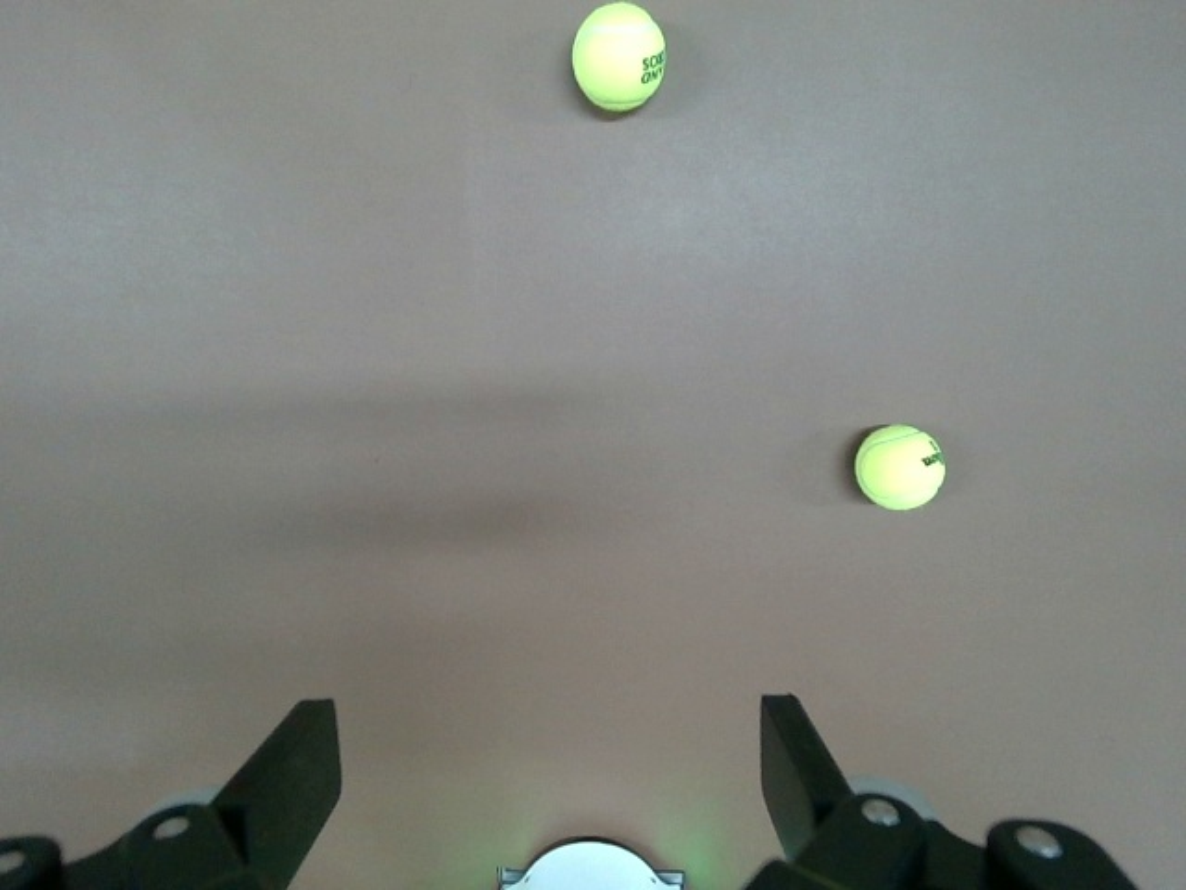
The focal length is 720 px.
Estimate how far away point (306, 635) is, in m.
0.67
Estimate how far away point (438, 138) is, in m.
0.57
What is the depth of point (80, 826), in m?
0.72
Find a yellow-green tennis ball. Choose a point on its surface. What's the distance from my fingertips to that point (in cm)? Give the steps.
Where the fingertips would meet: at (550, 709), depth ≈ 16.4 cm
Yellow-green tennis ball: at (619, 50), depth ≈ 49.5 cm
Forward = object depth - fingertip depth = 49.5 - 16.4 = 33.1 cm
Right of the fingertips ≈ 2.6 cm
Down from the fingertips ≈ -33.5 cm
Total distance = √(forward² + right² + down²) = √(33.1² + 2.6² + (-33.5)²) = 47.2 cm
